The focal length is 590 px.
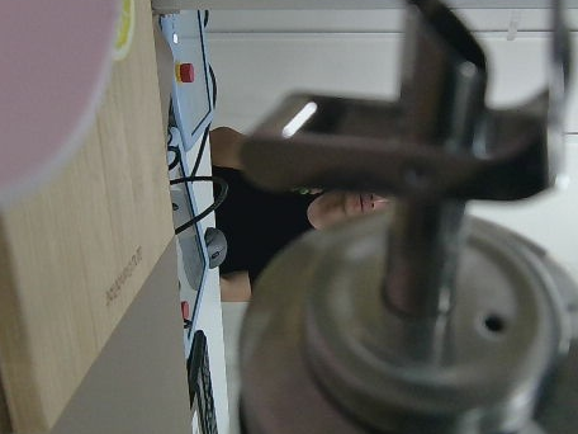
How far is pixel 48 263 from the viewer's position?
28.8cm

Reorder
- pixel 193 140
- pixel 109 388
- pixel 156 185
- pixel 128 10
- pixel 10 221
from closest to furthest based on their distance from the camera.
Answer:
pixel 10 221 < pixel 128 10 < pixel 109 388 < pixel 156 185 < pixel 193 140

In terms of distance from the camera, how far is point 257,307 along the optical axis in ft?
0.552

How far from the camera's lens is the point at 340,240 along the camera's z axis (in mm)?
171

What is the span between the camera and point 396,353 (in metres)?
0.141

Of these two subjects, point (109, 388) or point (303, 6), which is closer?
point (109, 388)

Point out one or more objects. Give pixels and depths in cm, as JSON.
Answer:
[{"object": "cup", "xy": [18, 31], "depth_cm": 6.1}]

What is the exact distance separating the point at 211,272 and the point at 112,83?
2.986ft

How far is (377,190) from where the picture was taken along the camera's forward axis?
134mm

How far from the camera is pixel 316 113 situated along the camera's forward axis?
0.163 m

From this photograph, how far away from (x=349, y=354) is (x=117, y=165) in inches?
10.62

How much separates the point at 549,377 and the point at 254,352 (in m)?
0.074

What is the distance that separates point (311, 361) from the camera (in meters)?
0.148

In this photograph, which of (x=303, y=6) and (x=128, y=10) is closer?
(x=128, y=10)

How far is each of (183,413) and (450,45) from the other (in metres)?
0.559

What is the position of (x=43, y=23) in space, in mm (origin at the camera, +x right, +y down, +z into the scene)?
(-26, -20, 63)

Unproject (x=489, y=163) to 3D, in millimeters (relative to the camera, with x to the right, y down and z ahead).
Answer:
(42, -11, 120)

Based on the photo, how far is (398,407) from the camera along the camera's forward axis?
13.3cm
